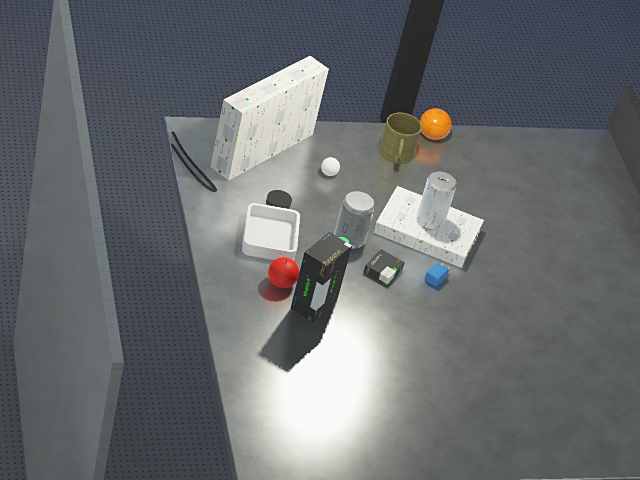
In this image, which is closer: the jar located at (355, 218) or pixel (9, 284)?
the jar located at (355, 218)
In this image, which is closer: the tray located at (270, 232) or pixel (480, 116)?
the tray located at (270, 232)
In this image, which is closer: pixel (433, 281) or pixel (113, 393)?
pixel (113, 393)
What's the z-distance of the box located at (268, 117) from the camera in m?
4.21 m
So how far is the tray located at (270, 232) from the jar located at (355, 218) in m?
0.20 m
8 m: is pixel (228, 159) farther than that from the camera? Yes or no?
no
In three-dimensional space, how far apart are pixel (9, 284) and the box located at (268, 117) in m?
1.10 m
